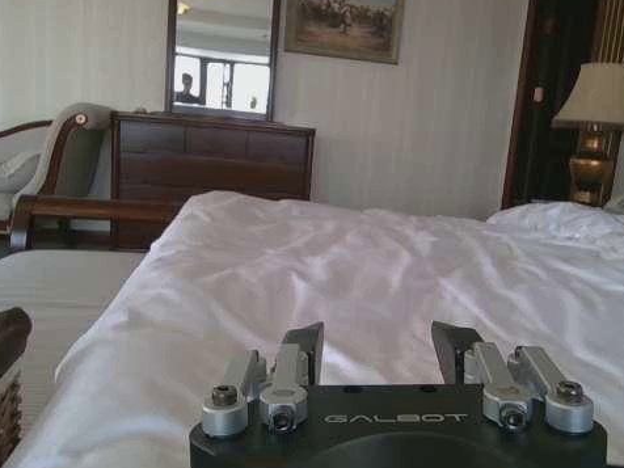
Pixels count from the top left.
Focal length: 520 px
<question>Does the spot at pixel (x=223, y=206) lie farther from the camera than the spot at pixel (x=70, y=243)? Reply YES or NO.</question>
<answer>NO</answer>
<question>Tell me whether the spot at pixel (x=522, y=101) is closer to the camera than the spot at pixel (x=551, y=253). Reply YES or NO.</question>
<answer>NO</answer>
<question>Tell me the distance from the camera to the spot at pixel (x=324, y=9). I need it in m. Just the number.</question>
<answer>3.5</answer>
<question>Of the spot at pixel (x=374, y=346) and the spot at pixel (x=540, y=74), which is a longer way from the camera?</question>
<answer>spot at pixel (x=540, y=74)</answer>
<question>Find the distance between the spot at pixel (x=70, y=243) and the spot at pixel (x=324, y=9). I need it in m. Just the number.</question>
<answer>2.3</answer>
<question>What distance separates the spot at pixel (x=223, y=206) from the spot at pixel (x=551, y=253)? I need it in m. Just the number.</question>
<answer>0.8</answer>
